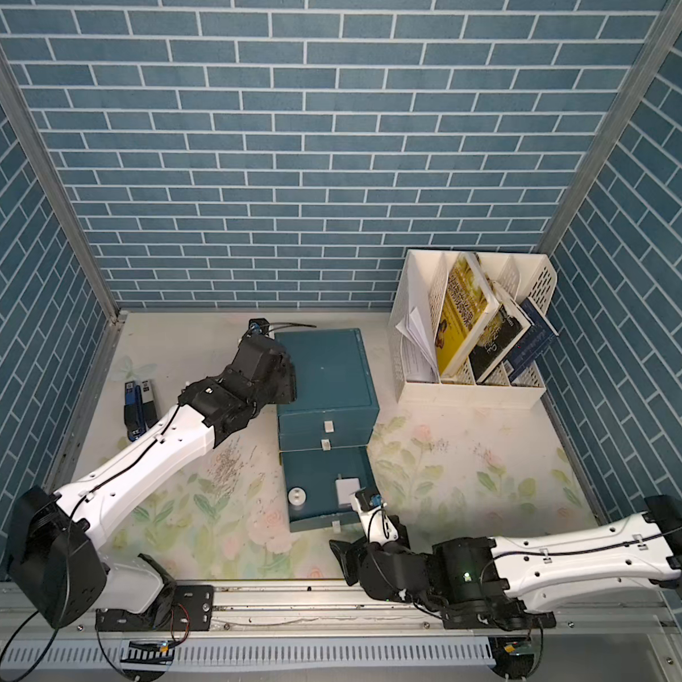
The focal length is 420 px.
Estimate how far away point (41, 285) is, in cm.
93.8
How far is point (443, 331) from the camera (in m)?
1.059
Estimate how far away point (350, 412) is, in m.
0.766
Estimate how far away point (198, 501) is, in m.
0.880
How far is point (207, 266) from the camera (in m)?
1.157
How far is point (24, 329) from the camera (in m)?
0.863
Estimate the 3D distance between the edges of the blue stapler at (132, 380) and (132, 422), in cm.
11.8
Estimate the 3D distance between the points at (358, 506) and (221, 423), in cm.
27.7
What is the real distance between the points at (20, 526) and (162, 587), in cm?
30.3
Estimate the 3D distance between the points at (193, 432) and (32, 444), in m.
0.604
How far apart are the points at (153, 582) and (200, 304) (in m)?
0.803
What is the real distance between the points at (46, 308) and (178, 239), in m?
0.351
